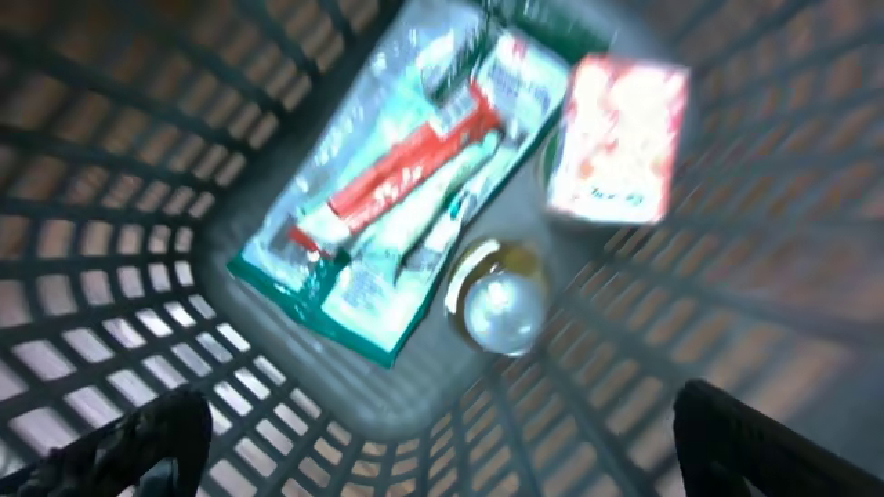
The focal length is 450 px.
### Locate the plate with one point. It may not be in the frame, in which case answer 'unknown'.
unknown

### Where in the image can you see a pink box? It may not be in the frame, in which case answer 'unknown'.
column 618, row 138

